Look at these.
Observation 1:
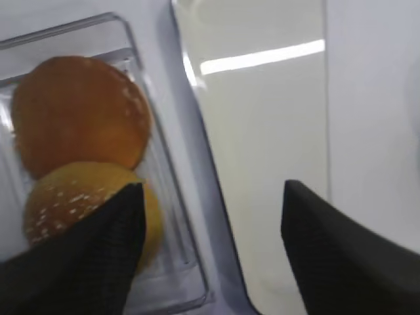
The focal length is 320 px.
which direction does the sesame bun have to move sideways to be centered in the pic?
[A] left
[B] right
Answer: B
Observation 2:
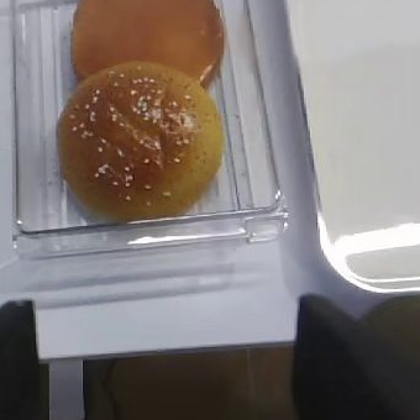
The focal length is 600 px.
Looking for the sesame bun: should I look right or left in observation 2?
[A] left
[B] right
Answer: A
